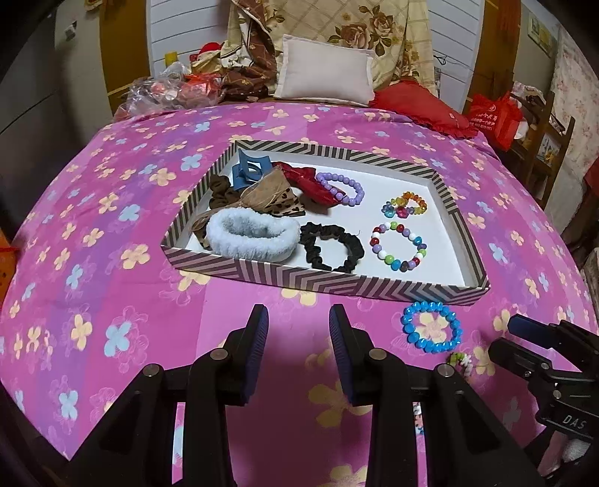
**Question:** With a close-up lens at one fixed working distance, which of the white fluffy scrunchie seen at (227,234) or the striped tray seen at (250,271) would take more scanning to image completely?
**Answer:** The striped tray.

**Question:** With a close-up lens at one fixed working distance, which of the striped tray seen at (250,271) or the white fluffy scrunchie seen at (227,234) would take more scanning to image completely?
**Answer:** The striped tray.

